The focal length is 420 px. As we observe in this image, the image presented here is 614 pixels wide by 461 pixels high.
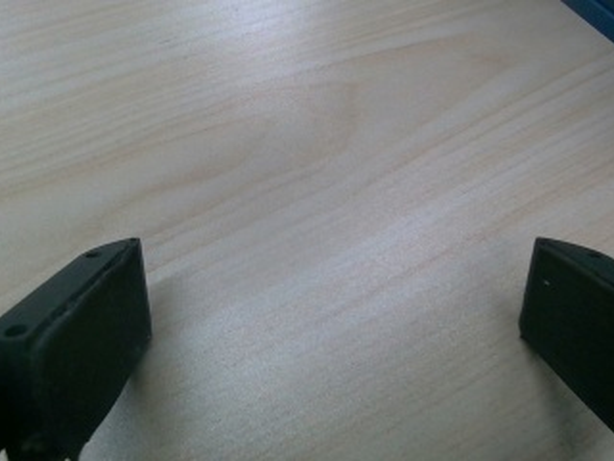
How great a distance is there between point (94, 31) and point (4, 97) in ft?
0.126

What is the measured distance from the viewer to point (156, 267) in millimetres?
102

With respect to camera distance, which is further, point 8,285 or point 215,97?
point 215,97

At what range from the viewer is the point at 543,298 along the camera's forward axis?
81mm

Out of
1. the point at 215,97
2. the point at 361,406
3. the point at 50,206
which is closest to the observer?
the point at 361,406

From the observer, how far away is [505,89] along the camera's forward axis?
5.33 inches

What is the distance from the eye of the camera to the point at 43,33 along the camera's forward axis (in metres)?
0.142

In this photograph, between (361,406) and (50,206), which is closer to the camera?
(361,406)

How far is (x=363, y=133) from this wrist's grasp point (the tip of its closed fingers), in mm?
39

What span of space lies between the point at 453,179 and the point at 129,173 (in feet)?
0.298

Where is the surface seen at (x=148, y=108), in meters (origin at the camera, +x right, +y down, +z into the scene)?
(-0.049, -0.038, 0.126)

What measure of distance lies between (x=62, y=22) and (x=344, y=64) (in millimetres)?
102

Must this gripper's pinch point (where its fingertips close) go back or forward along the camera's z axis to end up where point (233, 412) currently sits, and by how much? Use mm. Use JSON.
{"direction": "back", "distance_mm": 26}

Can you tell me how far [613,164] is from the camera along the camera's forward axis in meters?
0.122

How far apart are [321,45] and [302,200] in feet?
0.209

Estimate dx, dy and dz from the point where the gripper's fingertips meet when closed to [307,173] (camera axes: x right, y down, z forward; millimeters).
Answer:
(-6, -22, 4)

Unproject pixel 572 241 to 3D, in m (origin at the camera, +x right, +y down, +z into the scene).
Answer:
(0.069, 0.003, 0.110)

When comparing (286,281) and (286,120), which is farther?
(286,120)

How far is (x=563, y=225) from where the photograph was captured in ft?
0.366

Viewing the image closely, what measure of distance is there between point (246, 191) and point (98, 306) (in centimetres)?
5.6

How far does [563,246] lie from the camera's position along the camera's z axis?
0.262ft

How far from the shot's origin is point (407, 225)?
11.0 cm

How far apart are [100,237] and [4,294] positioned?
0.084 ft

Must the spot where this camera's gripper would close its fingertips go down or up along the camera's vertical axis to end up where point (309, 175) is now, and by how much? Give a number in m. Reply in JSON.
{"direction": "up", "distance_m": 0.022}

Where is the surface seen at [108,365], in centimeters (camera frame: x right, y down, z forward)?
(-3.3, 2.2, 6.7)

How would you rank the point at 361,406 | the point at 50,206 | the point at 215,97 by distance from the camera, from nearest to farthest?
1. the point at 361,406
2. the point at 50,206
3. the point at 215,97

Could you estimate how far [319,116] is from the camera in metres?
0.127
